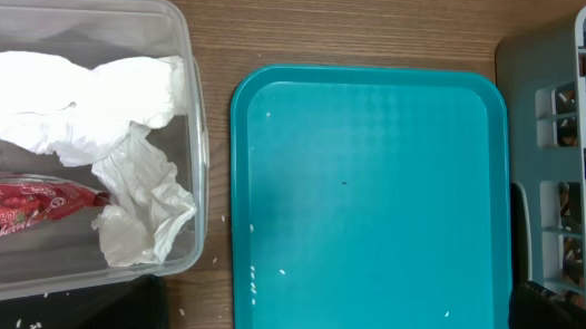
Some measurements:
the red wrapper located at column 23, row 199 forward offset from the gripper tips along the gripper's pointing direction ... 137 millimeters
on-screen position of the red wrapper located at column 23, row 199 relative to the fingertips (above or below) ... Above
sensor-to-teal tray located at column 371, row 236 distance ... 384 millimeters
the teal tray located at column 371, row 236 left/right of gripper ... Right
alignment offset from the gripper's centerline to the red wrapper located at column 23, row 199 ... Left 213 millimeters; down 54 millimeters
